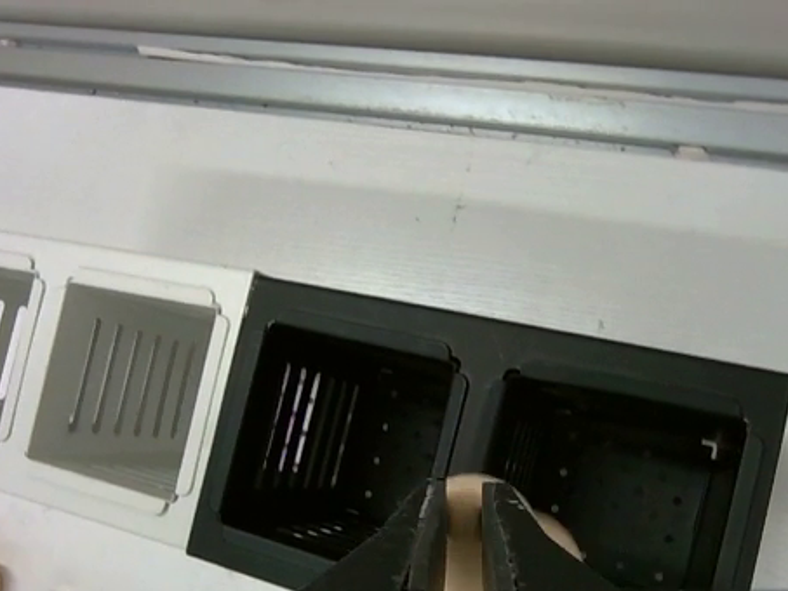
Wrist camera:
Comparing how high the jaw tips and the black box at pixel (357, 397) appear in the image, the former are lower.
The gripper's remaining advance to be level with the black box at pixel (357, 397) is 14cm.
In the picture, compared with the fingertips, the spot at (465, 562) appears lower.
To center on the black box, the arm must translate left.
